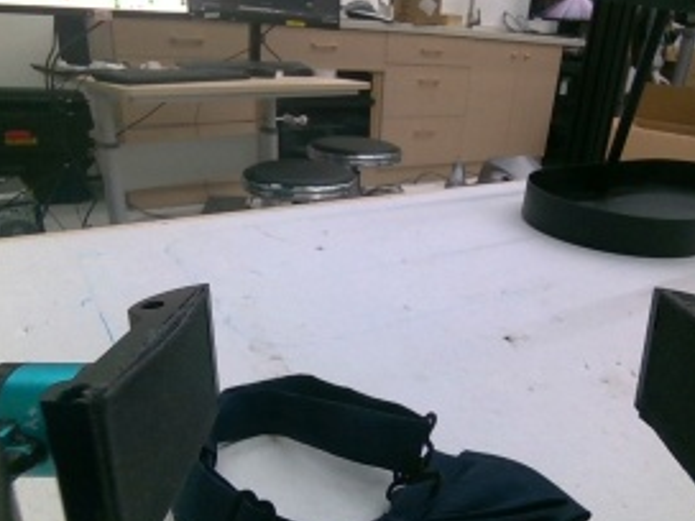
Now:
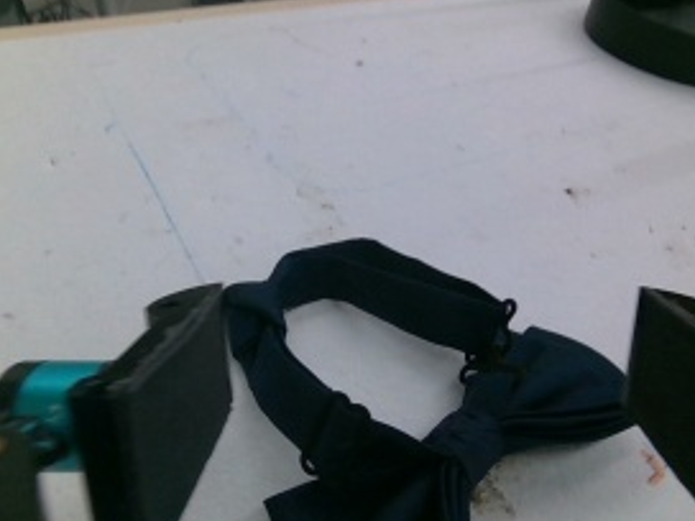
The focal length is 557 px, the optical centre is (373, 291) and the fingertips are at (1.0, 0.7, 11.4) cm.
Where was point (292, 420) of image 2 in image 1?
out of view
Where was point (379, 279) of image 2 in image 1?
[311, 405]
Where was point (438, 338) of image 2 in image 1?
[366, 458]
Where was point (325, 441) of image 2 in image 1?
out of view
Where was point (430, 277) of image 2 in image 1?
[359, 400]
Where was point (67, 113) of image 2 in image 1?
[49, 293]
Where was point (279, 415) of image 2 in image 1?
out of view
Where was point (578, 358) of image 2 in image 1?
[508, 472]
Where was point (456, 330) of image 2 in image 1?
[382, 448]
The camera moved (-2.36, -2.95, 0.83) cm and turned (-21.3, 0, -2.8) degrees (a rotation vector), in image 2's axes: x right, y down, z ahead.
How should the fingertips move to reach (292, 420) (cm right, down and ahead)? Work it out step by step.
Match in image 1: out of view, so can't triangulate
Depth ≈ 14.3 cm
Right of the camera = (x - centre x) × depth / focal length = (292 - 373) × 14.3 / 557 = -2.1 cm
Down from the camera = (y - centre y) × depth / focal length = (420 - 291) × 14.3 / 557 = 3.3 cm
Offset = (right, down, depth) - fingertips = (-2.1, 3.3, 14.3) - (1.0, 0.7, 11.4) = (-3.1, 2.6, 2.9) cm
Between the fingers? no
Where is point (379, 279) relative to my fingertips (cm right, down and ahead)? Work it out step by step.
Match in image 1: (311, 405)
Lens distortion: small
Corrected for the turn = (311, 405) rotated by (21.3, 0, 2.8) degrees = (311, 192)
Disparity in y = 192 - 279 = -87 px
Pixels from centre = 192 - 291 = -99 px
Depth = (focal length × move down - pixels from centre × move ahead) / disparity = (557 × (-2.95) - (-99) × 0.83) / (-87) = (-1643.15 - (-82.17)) / (-87) = -1560.98 / (-87) = 17.9 cm
Right of the camera = (x - centre x) × depth / focal length = (379 - 373) × 17.9 / 557 = 0.2 cm
Down from the camera = (y - centre y) × depth / focal length = (279 - 291) × 17.9 / 557 = -0.4 cm
Offset = (right, down, depth) - fingertips = (0.2, -0.4, 17.9) - (1.0, 0.7, 11.4) = (-0.8, -1.1, 6.5) cm
Between the fingers? no
